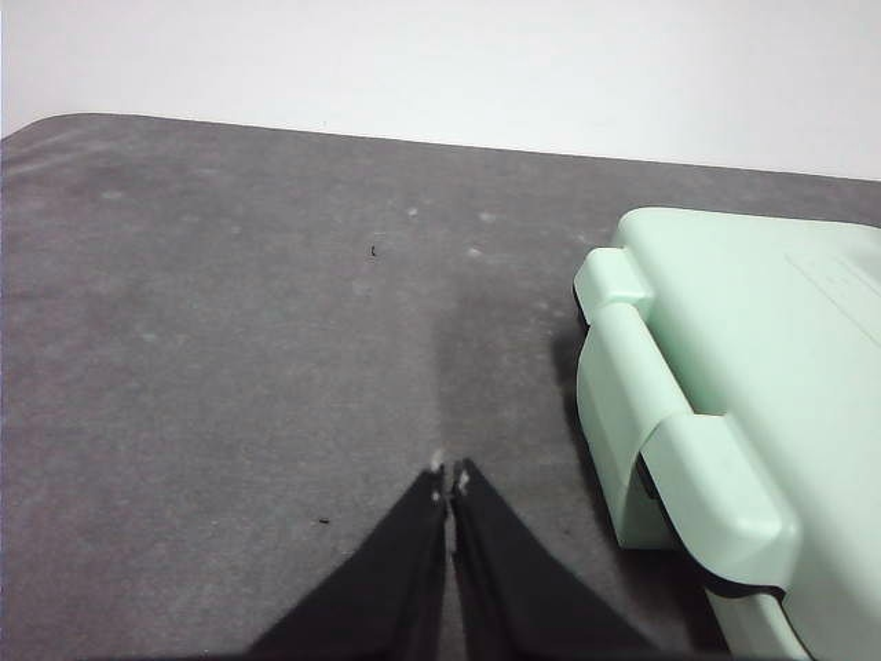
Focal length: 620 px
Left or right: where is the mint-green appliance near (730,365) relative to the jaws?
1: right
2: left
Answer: 1
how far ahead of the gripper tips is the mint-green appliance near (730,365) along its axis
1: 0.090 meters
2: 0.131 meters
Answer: 1
